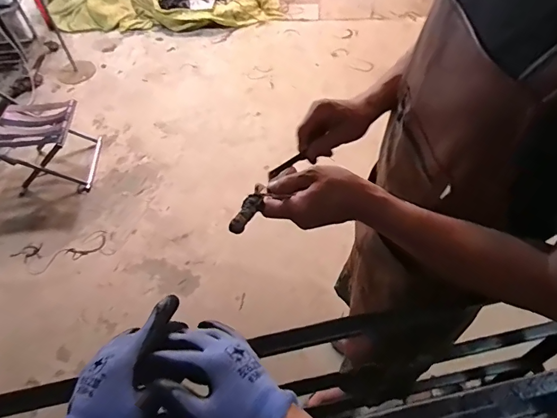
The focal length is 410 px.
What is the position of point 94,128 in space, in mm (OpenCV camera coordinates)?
(-1086, -478, 2442)

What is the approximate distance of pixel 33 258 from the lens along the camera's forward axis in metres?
1.883

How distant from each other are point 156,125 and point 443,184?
211.2 cm

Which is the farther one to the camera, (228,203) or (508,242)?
(228,203)

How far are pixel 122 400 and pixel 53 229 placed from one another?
1.902 m

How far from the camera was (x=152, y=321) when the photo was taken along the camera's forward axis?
0.440 meters

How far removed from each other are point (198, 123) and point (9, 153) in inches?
42.26

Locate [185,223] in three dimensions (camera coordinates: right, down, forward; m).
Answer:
(-0.425, 0.067, 1.895)

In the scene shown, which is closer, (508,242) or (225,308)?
(508,242)

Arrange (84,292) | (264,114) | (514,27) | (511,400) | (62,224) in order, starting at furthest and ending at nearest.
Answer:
(264,114)
(62,224)
(84,292)
(511,400)
(514,27)

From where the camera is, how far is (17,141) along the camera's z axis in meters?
2.002

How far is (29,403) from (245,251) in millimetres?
1251

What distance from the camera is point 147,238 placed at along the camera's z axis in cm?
189.9

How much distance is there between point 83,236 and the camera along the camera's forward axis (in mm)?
1928

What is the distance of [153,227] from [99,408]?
63.58 inches

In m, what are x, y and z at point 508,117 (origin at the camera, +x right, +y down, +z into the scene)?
(0.220, -0.087, 0.395)

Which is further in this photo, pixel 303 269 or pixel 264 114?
pixel 264 114

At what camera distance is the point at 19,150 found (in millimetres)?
2271

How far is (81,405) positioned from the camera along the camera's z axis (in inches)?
15.38

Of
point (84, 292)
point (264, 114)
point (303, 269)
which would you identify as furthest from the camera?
point (264, 114)

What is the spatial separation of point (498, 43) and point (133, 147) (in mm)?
2129

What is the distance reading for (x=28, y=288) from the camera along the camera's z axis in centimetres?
187.3

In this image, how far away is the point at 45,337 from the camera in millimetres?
1846
